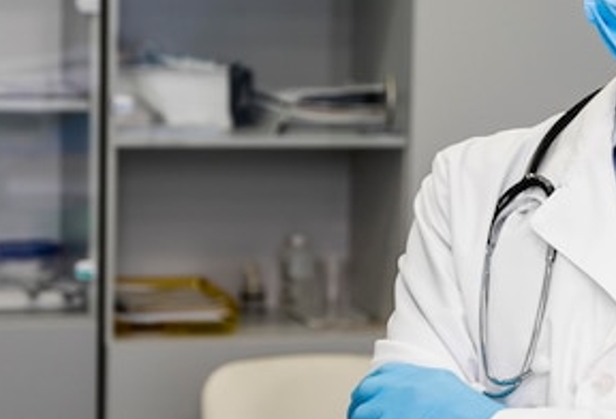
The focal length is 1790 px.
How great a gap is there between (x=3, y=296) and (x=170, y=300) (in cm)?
37

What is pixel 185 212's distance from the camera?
440cm

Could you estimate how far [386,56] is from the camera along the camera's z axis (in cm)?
410

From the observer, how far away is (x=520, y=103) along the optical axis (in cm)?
395

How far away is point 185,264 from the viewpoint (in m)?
4.41

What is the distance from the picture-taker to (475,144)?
2.06 meters

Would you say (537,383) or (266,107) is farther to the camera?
(266,107)

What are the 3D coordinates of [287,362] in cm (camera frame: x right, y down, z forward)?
(-4, 31, 360)

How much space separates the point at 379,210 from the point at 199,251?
1.62 feet

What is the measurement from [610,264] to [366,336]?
87.6 inches

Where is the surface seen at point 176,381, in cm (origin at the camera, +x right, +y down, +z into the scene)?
(-29, 38, 393)

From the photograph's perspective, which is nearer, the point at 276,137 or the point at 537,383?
the point at 537,383

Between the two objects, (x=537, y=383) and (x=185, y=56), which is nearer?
(x=537, y=383)

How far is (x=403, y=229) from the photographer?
157 inches

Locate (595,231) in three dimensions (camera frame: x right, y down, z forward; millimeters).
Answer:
(294, 23, 1825)

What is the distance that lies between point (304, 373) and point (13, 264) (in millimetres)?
820

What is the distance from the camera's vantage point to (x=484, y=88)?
3.93m

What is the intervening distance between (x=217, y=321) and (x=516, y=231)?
219cm

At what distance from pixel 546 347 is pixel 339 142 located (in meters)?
2.20

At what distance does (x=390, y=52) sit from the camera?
407 cm

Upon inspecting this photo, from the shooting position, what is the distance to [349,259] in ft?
14.6
